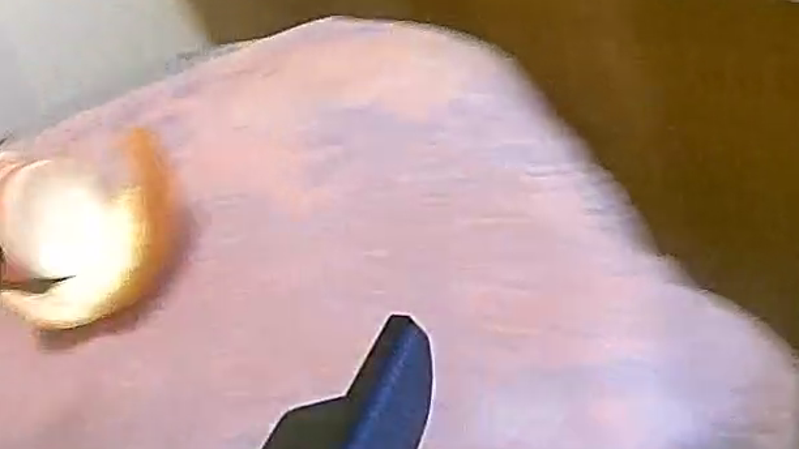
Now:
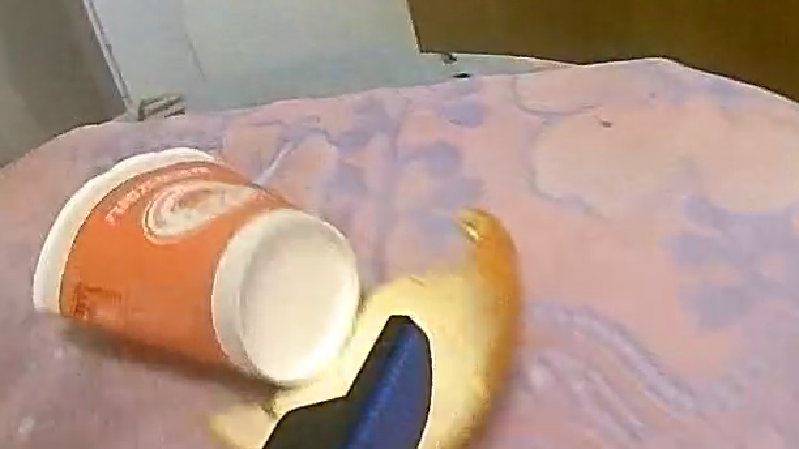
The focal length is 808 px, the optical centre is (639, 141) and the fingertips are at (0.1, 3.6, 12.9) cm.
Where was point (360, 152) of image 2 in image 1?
[116, 136]
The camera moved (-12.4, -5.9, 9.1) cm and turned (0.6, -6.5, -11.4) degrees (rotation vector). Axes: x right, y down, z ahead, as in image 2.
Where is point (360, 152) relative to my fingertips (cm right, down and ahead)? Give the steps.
Match in image 1: (116, 136)
Lens distortion: too large to triangulate
Depth ≈ 33.2 cm
Right of the camera ≈ -11.9 cm
Down from the camera ≈ 0.5 cm
Offset = (right, down, depth) - fingertips = (-11.9, 0.5, 33.2) - (0.1, 3.6, 12.9) = (-12.0, -3.1, 20.3) cm
Between the fingers? no
